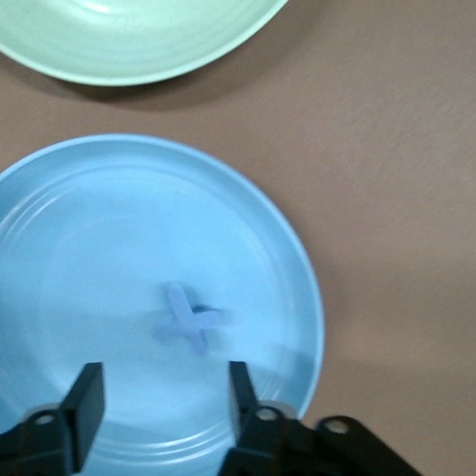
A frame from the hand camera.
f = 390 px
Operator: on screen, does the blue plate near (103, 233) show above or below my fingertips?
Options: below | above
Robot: above
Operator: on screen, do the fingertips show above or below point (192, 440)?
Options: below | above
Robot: above
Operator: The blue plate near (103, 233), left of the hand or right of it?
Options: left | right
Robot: left
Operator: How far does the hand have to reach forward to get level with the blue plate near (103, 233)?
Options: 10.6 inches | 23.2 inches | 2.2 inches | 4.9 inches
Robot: 2.2 inches
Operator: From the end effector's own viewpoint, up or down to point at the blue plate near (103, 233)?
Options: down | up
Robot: up
